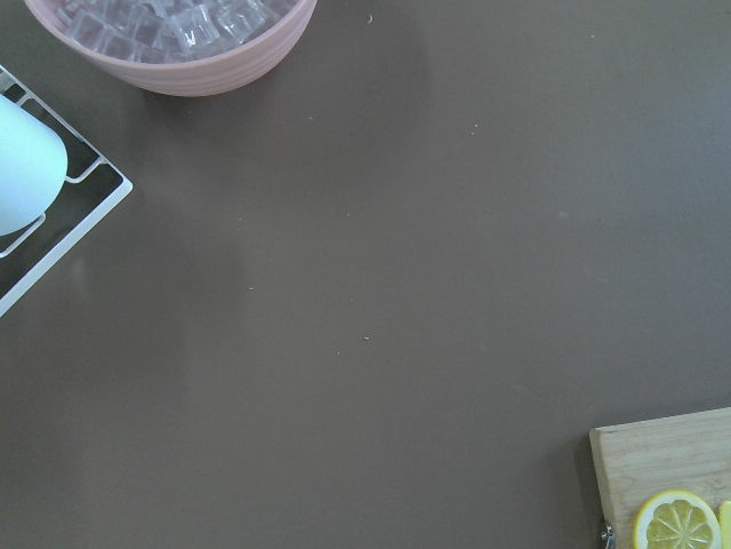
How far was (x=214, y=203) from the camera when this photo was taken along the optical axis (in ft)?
1.291

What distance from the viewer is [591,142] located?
414 millimetres

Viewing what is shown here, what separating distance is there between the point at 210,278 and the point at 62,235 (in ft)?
0.364

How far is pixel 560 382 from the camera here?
0.379 meters

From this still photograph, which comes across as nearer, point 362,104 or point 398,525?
point 398,525

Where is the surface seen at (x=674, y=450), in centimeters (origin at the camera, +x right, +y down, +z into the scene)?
(20.8, 11.6, 35.7)

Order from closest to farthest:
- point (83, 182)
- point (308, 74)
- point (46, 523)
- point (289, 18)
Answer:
point (289, 18), point (46, 523), point (83, 182), point (308, 74)

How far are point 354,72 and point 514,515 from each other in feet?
1.132

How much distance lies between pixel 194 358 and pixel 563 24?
39.0 centimetres

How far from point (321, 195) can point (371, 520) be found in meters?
0.232

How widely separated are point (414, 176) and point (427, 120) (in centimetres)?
4.7

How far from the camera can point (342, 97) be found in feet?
1.355

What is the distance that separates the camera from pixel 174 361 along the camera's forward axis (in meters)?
0.371

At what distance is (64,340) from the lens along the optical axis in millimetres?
371

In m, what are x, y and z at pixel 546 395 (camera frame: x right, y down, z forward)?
(0.128, 0.083, 0.377)

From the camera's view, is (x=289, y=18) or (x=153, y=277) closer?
(x=289, y=18)

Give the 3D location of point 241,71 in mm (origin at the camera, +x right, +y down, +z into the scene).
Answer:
(-80, -132, 340)

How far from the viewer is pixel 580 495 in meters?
0.365

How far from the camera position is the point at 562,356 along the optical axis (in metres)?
0.382

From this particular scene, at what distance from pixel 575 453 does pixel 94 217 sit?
0.379 metres

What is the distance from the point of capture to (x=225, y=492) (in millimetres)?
356

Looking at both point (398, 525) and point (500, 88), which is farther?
point (500, 88)

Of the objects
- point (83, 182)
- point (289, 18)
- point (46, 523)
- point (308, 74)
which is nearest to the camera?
point (289, 18)
